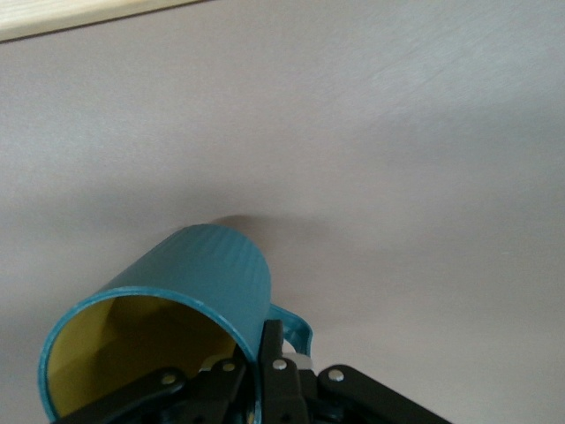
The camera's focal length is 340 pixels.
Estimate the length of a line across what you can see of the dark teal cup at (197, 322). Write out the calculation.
Physical size: about 12.2 cm
Edges: (59, 321), (307, 323)
Apparent size = sqrt((307 - 59)^2 + (323 - 321)^2) = 248 px
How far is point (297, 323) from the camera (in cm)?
19.6
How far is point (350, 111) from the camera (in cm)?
21.3
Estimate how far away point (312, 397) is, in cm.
10.7
